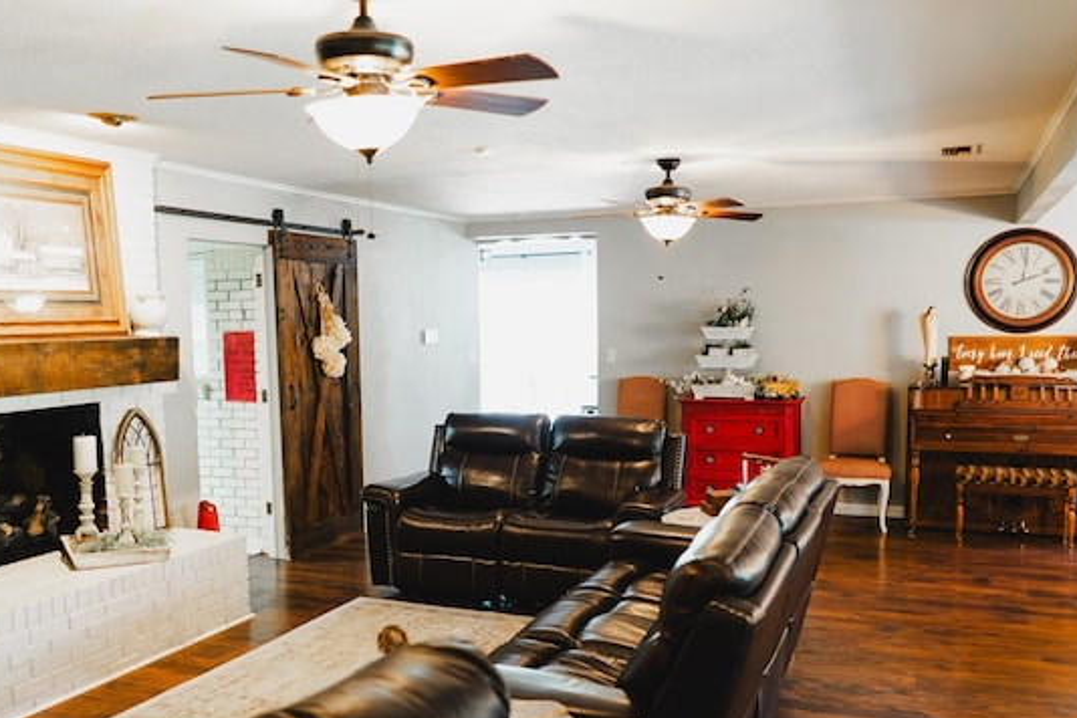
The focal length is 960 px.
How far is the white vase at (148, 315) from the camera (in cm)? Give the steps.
Edge pixels: (148, 294), (148, 335)
Real size ≈ 21.0 cm
Size in the image = 335 - 294 = 41 px
Depth = focal length × real size / size in the image = 960 × 21.0 / 41 = 491.7 cm
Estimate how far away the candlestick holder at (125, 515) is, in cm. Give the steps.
Edge pixels: (125, 492), (128, 545)
Real size ≈ 25.5 cm
Size in the image = √((128 - 125)² + (545 - 492)²) = 53 px
Depth = focal length × real size / size in the image = 960 × 25.5 / 53 = 461.9 cm
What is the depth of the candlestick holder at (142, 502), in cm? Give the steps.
Edge pixels: (139, 466), (146, 531)
Real size ≈ 33.8 cm
Size in the image = √((146 - 139)² + (531 - 466)²) = 65 px
Depth = focal length × real size / size in the image = 960 × 33.8 / 65 = 499.2 cm
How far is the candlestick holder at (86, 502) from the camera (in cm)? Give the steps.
Edge pixels: (87, 472), (87, 538)
Real size ≈ 31.4 cm
Size in the image = 538 - 472 = 66 px
Depth = focal length × real size / size in the image = 960 × 31.4 / 66 = 456.7 cm
